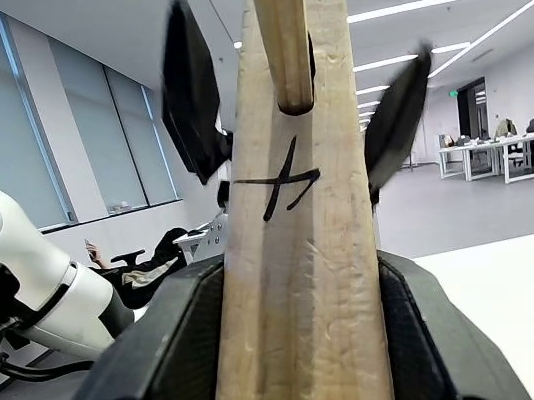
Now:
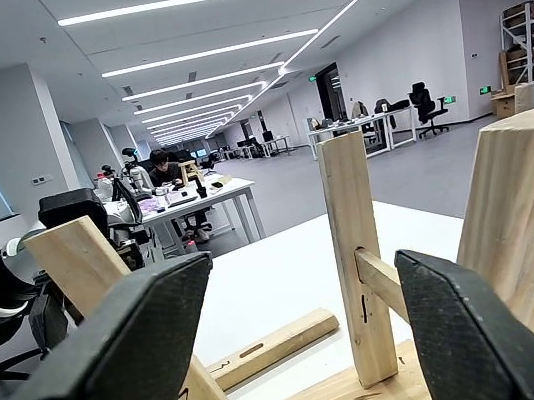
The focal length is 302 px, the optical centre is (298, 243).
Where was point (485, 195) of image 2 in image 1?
moved
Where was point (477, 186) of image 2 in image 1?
moved
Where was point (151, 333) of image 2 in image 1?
on the gripper
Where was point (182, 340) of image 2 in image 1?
on the gripper
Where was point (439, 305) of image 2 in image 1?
on the gripper
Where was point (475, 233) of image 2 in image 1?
moved
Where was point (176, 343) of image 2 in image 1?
on the gripper
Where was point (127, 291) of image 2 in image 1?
on the gripper
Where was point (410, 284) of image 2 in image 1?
on the gripper
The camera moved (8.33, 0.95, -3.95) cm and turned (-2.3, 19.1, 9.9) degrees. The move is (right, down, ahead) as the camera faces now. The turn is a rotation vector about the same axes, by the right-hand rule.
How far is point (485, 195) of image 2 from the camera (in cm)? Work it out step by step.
Match in image 1: it moved, so can't triangulate
Depth ≈ 9.2 cm
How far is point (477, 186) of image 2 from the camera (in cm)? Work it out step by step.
Match in image 1: it moved, so can't triangulate
Depth ≈ 9.3 cm
